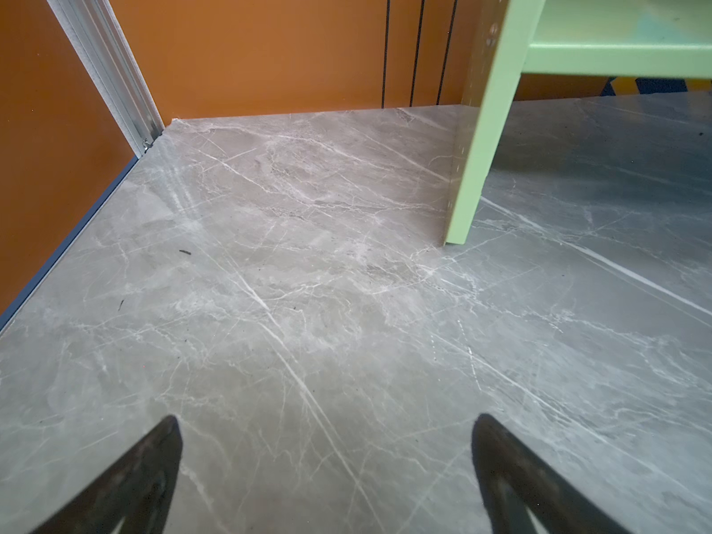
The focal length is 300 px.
shallower of the spot at x=378, y=451 and the spot at x=210, y=348:
the spot at x=378, y=451
depth at the spot at x=486, y=389:
171 mm
the spot at x=85, y=59 distance from viewpoint:
317 mm
